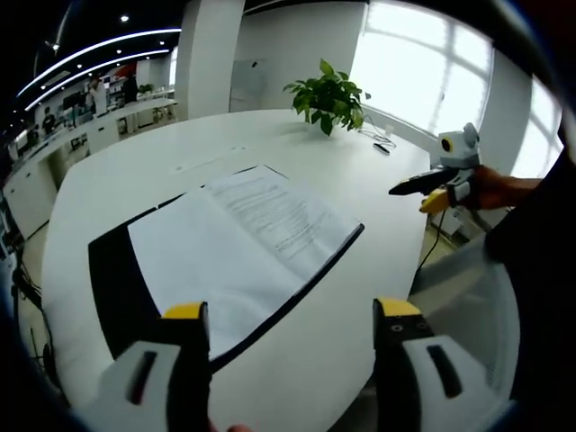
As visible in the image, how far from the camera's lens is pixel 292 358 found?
0.18 meters

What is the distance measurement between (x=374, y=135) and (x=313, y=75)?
1706 millimetres

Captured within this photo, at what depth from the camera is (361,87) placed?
191.1 cm

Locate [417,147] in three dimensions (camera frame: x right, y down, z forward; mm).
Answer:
(1204, -655, 1422)

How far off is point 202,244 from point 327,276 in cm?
20.1

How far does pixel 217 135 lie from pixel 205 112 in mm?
2354

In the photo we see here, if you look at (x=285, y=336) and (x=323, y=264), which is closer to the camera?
(x=285, y=336)

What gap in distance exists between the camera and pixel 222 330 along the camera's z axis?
0.19 meters

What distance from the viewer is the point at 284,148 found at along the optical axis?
0.64 metres

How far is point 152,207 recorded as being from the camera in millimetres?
323

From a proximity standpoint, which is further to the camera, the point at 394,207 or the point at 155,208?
the point at 394,207

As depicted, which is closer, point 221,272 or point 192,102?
point 221,272

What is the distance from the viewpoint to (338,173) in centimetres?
55.9

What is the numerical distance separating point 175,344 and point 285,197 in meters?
0.36

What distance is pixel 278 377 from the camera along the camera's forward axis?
0.514 feet

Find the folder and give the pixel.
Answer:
(118, 271)

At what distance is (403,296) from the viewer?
0.26 metres

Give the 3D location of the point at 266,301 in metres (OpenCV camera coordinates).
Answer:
(-0.030, 0.109, 0.225)
